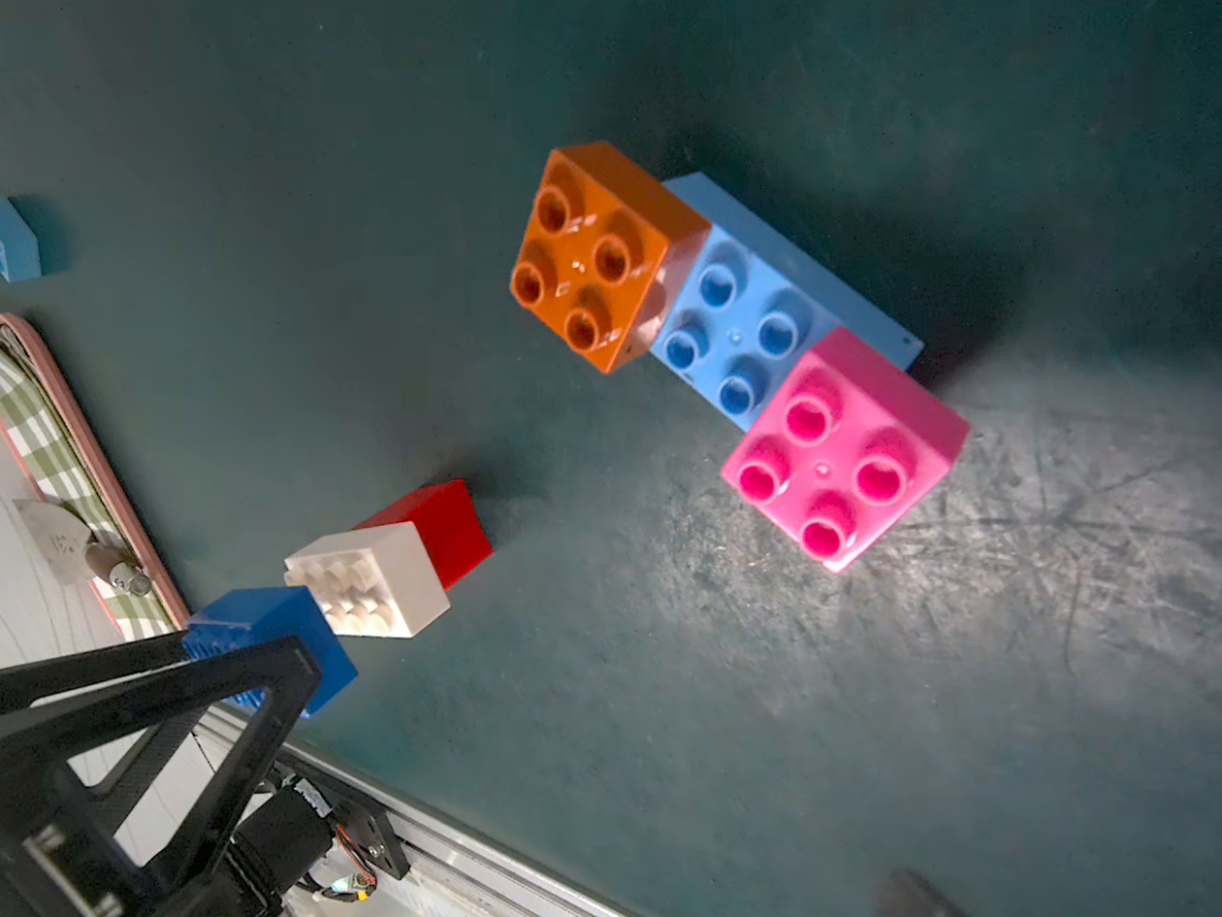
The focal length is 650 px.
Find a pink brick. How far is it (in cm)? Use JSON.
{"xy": [851, 446], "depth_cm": 12.4}
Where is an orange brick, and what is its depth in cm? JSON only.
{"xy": [612, 236], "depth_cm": 12.9}
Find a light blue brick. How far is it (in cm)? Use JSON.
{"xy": [760, 305], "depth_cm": 14.1}
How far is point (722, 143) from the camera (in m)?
0.150
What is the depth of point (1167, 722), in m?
0.145
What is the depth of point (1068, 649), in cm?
15.1
